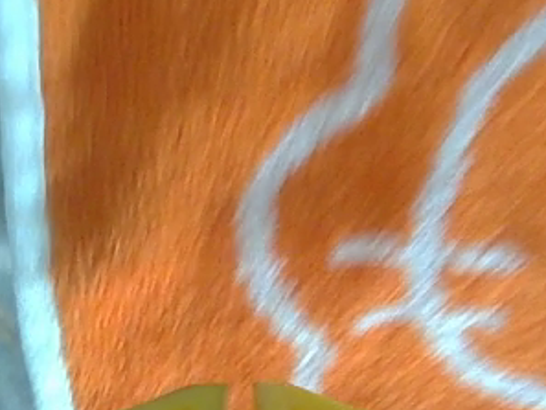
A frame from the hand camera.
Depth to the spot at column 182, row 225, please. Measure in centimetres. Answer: About 12 centimetres
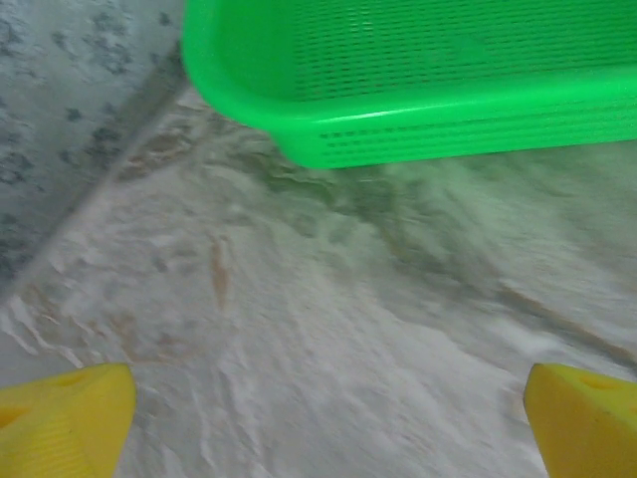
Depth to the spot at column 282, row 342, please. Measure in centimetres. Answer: About 23 centimetres
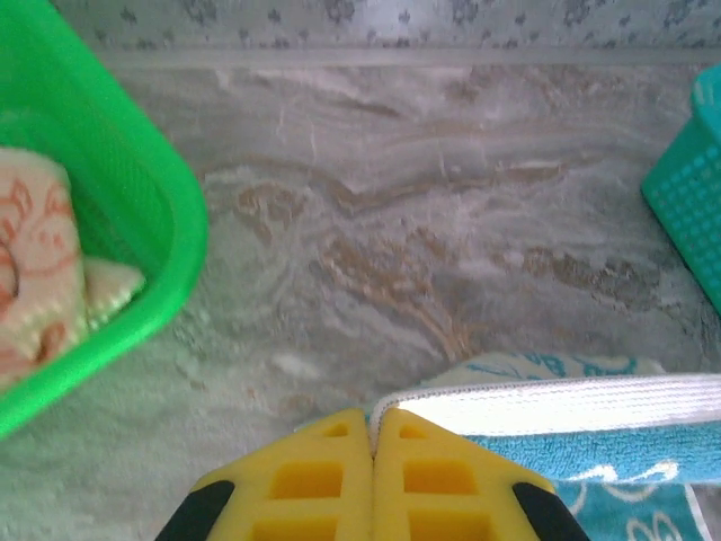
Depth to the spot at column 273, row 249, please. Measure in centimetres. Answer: About 32 centimetres
